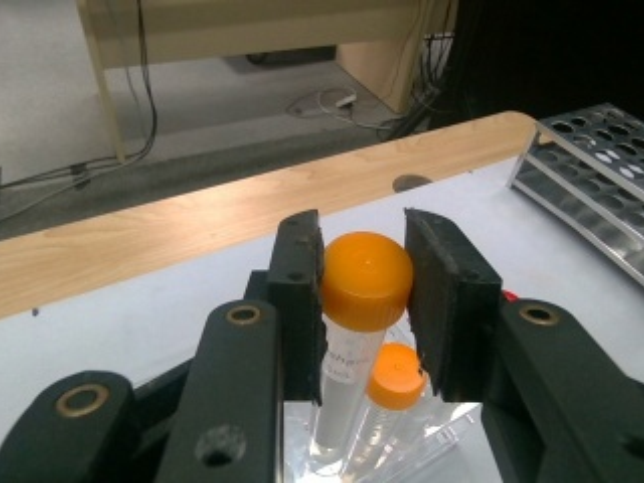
How much extra distance from the camera does the point at (451, 83) have compared with the orange-capped tube @ (365, 280) (centimeters)?
Answer: By about 136.5 centimetres.
What's nearer the camera in this picture, the point at (174, 383) or the point at (280, 113)?
Answer: The point at (174, 383) sits closer.
Can you tell how far the point at (586, 95) is from the camera (centimeters)?
Answer: Estimated at 109.4 centimetres.
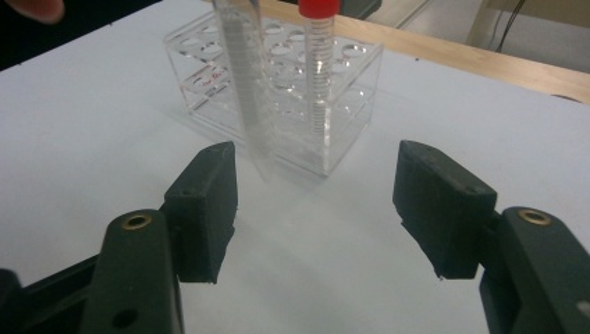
What's nearer the camera in this picture, the racked tube @ (317, 68) or the point at (519, 121)?
Answer: The racked tube @ (317, 68) sits closer.
Can you tell how far the point at (567, 86) is from the camera (centimeters)?
Answer: Estimated at 33.0 centimetres.
